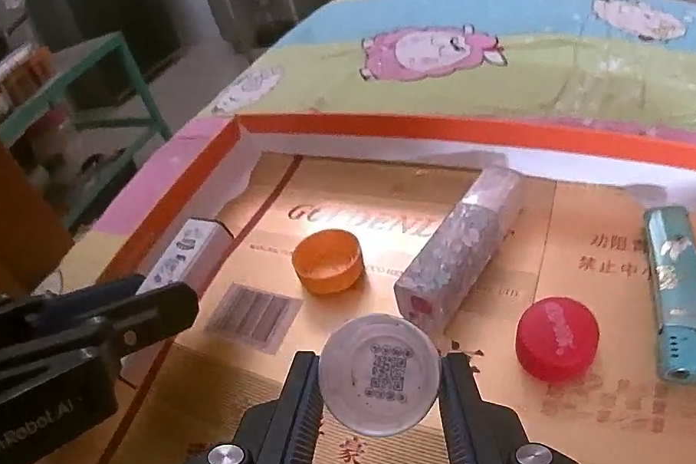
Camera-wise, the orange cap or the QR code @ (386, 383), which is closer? The QR code.
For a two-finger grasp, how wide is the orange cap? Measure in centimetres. Approx. 2.9 centimetres.
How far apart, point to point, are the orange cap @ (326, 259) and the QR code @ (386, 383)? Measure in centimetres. Approx. 10.2 centimetres.
